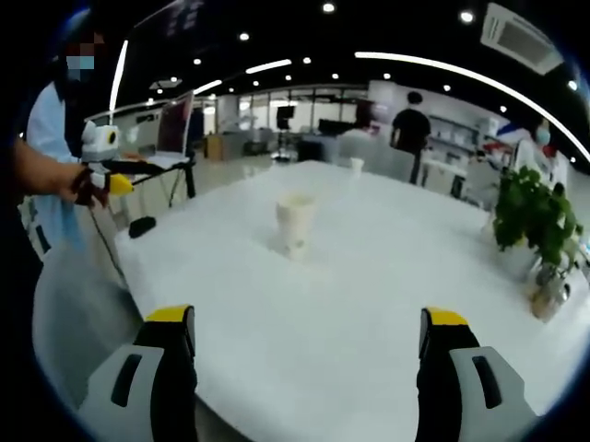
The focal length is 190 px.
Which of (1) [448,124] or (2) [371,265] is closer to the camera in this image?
(2) [371,265]

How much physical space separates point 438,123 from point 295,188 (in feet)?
15.752

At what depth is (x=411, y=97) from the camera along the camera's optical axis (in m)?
1.796

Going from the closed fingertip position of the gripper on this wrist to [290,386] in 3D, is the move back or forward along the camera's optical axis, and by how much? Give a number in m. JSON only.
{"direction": "forward", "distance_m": 0.042}

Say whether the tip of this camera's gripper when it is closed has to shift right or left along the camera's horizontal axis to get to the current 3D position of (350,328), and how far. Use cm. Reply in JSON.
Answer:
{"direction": "right", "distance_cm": 5.5}

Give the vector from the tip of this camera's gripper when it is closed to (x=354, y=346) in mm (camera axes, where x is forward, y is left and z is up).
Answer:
(95, -56, -113)

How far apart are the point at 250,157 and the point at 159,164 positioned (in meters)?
5.306

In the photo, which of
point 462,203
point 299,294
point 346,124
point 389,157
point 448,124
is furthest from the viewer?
point 346,124

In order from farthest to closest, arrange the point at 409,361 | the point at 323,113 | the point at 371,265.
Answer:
1. the point at 323,113
2. the point at 371,265
3. the point at 409,361

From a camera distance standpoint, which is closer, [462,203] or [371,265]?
[371,265]

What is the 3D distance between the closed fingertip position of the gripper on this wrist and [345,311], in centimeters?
17.9

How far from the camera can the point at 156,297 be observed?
251 mm

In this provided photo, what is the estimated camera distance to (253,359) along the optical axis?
0.198 metres

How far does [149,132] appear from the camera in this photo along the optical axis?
4.400 m

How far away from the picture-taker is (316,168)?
1094 millimetres

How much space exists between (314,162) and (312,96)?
17.506 feet

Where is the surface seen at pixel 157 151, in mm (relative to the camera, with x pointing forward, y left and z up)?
(660, 680, 330)

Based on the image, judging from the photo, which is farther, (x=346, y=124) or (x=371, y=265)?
(x=346, y=124)

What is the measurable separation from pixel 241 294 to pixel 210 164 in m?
5.388

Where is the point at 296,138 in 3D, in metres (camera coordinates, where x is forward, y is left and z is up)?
(5.403, 0.264, 2.508)

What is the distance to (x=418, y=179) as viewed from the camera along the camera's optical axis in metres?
2.403

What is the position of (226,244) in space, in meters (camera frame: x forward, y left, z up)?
(0.412, 0.177, -0.048)

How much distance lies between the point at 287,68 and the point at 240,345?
19.674 feet

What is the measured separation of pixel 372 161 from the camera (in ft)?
4.320

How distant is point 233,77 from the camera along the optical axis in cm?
406.1

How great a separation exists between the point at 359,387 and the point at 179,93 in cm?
753.5

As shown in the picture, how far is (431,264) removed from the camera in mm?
381
